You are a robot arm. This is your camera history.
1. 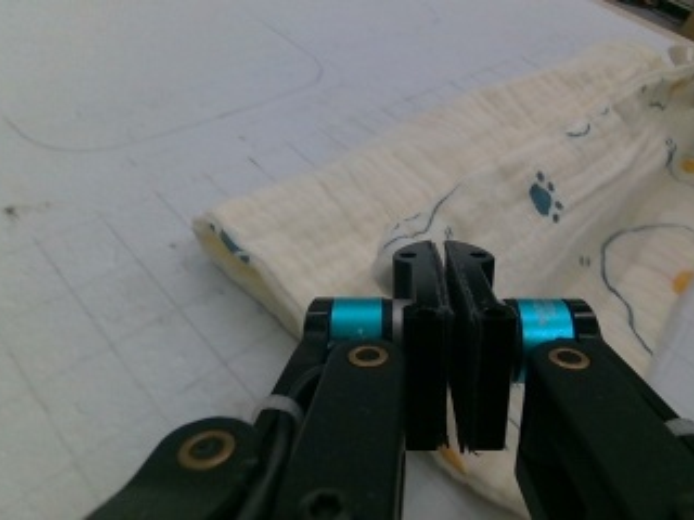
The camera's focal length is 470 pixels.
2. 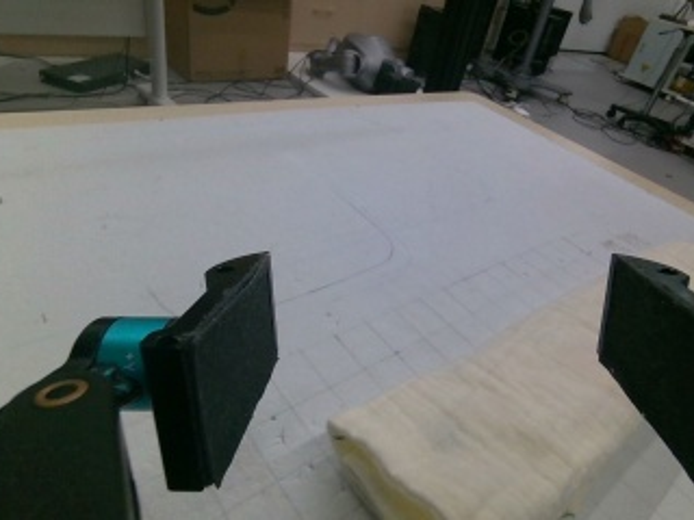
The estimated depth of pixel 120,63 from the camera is 2.180 m.
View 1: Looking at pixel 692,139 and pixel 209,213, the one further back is pixel 692,139.
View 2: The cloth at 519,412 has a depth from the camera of 0.179 m.
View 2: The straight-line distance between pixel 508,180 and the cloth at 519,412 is 0.290 m.
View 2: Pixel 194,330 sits 0.071 m from the camera.
